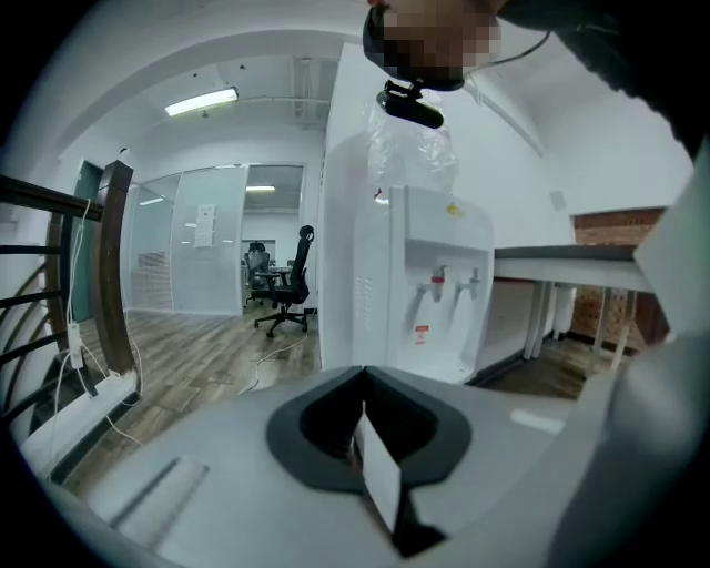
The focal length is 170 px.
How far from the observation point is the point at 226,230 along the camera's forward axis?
6.589ft

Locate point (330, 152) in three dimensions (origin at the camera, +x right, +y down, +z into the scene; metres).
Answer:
(-0.101, -0.479, 0.513)

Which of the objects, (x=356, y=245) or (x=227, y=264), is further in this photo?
(x=227, y=264)

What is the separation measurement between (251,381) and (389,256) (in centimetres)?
112.7

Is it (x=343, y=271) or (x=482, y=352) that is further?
(x=343, y=271)

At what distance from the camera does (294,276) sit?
5.733ft

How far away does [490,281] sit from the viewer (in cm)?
35.2

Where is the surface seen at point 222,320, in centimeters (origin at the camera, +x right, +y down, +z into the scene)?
(-182.9, 49.2, 187.2)

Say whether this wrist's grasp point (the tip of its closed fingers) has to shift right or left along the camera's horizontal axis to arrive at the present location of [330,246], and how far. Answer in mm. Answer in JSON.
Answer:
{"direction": "left", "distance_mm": 100}

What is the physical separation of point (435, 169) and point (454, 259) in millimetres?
214

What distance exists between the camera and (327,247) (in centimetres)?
54.7

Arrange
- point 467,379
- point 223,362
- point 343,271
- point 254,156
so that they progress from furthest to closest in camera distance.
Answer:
point 254,156 → point 223,362 → point 343,271 → point 467,379

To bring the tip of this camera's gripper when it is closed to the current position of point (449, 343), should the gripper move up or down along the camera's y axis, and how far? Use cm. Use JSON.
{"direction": "down", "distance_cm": 9.4}

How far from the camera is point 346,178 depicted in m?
0.520

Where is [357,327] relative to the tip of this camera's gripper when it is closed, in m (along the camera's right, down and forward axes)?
(-0.008, 0.075, 0.365)

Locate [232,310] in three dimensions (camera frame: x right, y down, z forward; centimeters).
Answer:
(-189.4, 39.9, 216.6)

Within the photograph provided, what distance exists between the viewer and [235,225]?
204.0 centimetres

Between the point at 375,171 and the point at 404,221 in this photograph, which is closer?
the point at 404,221

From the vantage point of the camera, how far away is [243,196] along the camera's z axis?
2008mm

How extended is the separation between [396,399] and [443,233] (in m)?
0.300

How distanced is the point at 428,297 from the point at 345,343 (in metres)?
0.348

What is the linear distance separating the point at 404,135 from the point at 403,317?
0.424 m

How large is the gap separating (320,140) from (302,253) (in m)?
2.012

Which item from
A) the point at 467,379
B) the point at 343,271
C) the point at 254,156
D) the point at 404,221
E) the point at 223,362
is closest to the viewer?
the point at 404,221

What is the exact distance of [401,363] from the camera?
1.108ft

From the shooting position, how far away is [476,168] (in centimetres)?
63.7

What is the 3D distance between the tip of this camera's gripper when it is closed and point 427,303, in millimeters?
268
